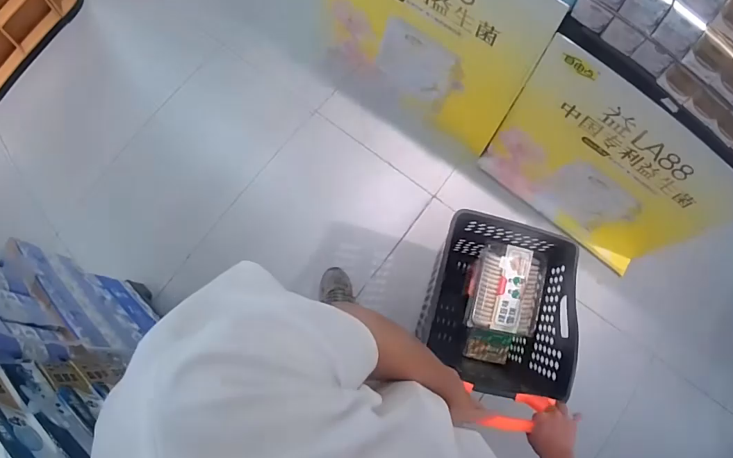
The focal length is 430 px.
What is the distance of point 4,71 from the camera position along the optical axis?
5.337ft

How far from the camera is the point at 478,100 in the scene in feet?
4.537

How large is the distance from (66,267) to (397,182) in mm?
1232

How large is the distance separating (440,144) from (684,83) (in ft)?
3.256

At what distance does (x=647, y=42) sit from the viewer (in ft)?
2.478

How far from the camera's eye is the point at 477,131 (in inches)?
60.70

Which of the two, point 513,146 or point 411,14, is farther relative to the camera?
point 513,146

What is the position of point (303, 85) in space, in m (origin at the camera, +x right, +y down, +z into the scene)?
(-0.272, -0.603, 1.747)

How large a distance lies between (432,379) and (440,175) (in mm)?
1210

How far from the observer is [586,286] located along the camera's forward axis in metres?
1.605

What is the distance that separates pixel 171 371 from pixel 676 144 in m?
1.210

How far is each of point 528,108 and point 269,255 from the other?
105.4 centimetres

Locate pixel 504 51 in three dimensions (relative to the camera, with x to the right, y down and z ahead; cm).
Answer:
(39.2, -49.7, 110.1)

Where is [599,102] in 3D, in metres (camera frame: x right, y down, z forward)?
(0.633, -0.327, 1.010)

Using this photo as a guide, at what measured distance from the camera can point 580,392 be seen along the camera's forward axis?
1726mm

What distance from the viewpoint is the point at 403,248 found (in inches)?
62.45

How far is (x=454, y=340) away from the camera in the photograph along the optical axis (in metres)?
1.474

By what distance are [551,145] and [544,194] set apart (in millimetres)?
327

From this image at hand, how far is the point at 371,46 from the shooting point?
1.544 meters
